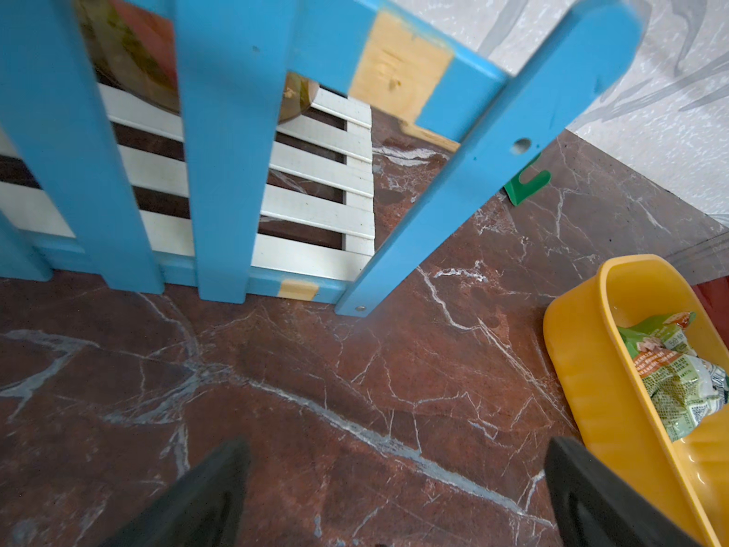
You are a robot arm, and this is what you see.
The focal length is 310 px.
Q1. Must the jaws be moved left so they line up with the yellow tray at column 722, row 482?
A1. No.

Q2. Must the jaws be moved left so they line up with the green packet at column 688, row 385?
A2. No.

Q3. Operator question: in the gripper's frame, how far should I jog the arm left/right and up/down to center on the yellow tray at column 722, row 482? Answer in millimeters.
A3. To center the yellow tray at column 722, row 482 on the tool axis, the gripper moves 286 mm right and 185 mm down.

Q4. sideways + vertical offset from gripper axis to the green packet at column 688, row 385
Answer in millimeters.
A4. Aligning the claw with the green packet at column 688, row 385 in gripper coordinates takes 224 mm right and 89 mm down.

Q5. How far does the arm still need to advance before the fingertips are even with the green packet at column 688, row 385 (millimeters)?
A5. The remaining forward travel before the fingers are even with the green packet at column 688, row 385 is 117 mm.

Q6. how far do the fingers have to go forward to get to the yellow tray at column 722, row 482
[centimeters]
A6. Only counting the approach direction, the yellow tray at column 722, row 482 is forward of the fingertip plane by 10.6 cm.

